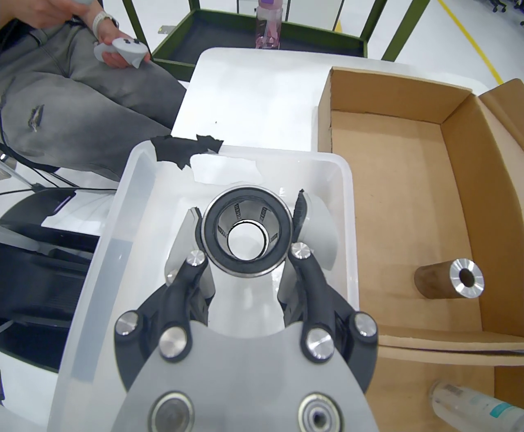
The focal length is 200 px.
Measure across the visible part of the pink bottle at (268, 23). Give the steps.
Physical size ~ 7.3 cm
Opposite edges: (256, 23), (281, 24)
Size in pixels = sqrt((281 - 256)**2 + (24 - 23)**2) = 25 px
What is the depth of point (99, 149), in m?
0.40
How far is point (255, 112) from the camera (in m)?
0.32
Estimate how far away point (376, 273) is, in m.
0.22
